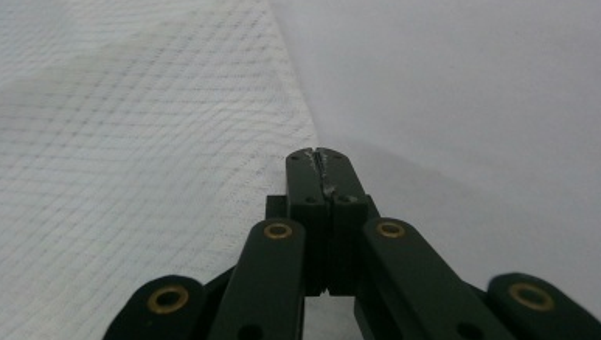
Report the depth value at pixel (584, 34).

about 158 mm

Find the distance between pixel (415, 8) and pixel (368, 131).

about 77 mm

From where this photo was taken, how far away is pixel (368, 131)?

about 158 mm

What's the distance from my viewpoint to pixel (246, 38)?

about 178 mm

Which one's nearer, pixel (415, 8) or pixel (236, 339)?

pixel (236, 339)

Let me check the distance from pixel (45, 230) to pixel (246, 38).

about 136 mm

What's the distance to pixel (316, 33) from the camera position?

about 178 mm

